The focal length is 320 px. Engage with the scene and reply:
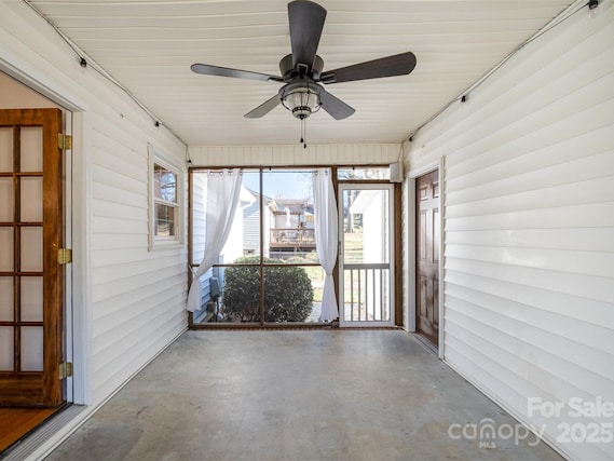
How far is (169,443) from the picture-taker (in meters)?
2.00

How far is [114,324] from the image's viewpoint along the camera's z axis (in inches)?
102

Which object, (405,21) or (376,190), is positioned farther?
(376,190)

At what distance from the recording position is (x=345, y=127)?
380 centimetres

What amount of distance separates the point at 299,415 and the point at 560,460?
5.14 feet

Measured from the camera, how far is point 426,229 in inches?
156

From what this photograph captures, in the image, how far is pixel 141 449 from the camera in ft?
6.32

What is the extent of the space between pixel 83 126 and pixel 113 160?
40cm

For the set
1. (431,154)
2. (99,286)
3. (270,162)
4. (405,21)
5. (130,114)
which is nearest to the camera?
(405,21)

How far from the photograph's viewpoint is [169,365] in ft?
10.4

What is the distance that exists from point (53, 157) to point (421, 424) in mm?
3183

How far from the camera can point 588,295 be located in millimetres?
1799

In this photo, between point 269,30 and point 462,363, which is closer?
point 269,30

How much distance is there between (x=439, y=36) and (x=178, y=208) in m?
3.41

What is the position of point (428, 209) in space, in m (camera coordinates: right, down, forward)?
(1.44, -0.25, 3.89)

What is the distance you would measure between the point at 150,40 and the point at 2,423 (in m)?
2.70

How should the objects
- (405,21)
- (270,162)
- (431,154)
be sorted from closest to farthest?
(405,21) < (431,154) < (270,162)

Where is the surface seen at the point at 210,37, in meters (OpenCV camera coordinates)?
(-0.62, -1.24, 2.03)

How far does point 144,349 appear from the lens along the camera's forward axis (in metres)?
3.11

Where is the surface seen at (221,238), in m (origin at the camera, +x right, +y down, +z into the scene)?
(-1.16, 0.10, 4.30)

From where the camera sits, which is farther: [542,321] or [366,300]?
[366,300]

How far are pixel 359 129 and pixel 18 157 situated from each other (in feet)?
10.6

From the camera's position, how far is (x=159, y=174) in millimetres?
3662
